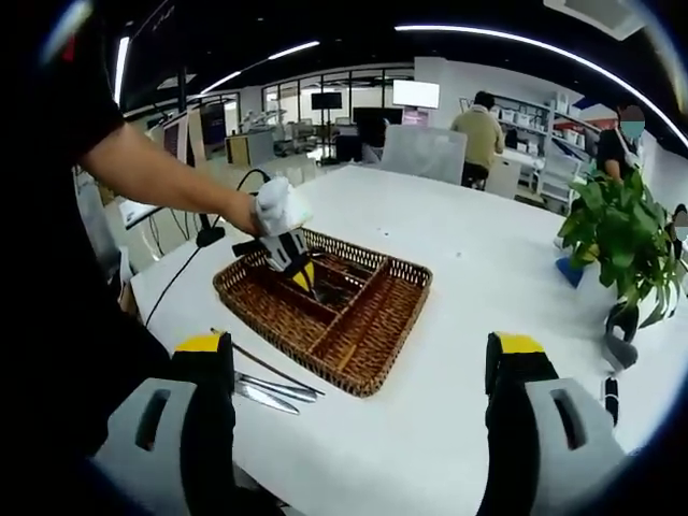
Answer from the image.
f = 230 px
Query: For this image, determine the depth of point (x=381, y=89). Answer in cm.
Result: 470.3
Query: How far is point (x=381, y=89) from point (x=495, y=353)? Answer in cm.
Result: 597.2
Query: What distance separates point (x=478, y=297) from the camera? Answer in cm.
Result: 40.2
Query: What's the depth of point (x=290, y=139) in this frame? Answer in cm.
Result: 504.4
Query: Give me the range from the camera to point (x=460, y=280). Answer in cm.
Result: 45.0
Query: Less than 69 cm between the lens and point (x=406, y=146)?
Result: No.
